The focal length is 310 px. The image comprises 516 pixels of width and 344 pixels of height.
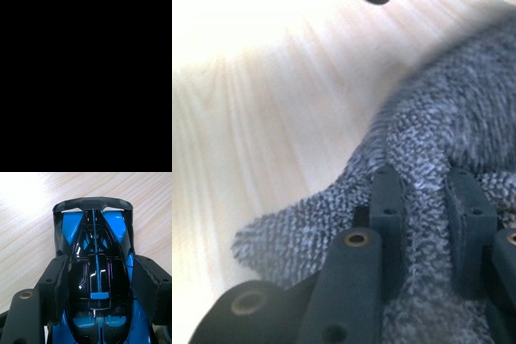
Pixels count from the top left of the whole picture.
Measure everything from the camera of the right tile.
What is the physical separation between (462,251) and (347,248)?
28 mm

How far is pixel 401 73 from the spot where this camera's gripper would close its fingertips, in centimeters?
8.0

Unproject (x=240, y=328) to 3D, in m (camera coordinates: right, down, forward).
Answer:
(-0.016, 0.025, 0.053)

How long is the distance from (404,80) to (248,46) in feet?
0.401

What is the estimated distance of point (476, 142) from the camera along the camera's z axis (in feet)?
0.306

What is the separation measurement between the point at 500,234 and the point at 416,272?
0.024 meters

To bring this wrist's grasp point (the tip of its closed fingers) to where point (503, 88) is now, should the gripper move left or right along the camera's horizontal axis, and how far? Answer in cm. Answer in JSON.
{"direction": "right", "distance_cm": 3.5}

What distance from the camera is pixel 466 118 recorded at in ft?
0.308

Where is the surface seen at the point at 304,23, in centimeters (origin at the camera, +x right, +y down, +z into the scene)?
(-2.5, -9.7, 21.0)

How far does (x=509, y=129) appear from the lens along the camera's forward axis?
0.314ft

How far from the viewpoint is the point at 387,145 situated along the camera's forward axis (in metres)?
0.108

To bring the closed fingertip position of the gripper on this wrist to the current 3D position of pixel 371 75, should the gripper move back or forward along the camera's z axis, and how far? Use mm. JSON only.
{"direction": "forward", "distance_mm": 60}

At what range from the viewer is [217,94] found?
0.200 m

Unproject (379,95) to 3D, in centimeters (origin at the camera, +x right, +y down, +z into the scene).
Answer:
(1.9, -4.0, 16.1)

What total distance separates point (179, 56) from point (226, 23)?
4.0cm

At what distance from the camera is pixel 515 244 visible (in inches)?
2.41

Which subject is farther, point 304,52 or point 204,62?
point 204,62

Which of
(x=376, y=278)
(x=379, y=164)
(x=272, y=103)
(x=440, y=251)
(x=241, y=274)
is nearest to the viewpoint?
(x=376, y=278)

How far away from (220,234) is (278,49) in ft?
0.392

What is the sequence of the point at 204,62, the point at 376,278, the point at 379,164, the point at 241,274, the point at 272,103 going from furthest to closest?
the point at 204,62
the point at 272,103
the point at 241,274
the point at 379,164
the point at 376,278

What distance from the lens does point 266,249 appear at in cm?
9.9

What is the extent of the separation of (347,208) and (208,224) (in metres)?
0.087

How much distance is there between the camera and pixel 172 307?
140 mm

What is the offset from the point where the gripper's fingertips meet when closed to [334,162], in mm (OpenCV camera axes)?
(-30, -11, 40)

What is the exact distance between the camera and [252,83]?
195 millimetres

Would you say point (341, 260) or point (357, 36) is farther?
point (357, 36)

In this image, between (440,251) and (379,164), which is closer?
(440,251)
